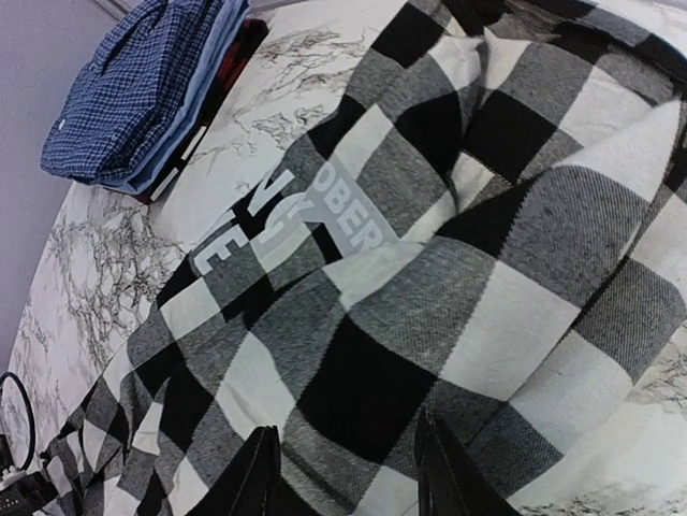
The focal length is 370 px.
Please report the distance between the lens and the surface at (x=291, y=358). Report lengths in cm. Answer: 13.9 centimeters.
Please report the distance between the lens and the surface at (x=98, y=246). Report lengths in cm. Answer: 34.9 centimeters.
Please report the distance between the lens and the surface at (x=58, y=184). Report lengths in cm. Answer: 50.0 centimeters.
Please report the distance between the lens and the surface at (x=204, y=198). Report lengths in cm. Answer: 27.1 centimeters.
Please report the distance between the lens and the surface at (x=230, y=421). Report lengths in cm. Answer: 14.7 centimeters.
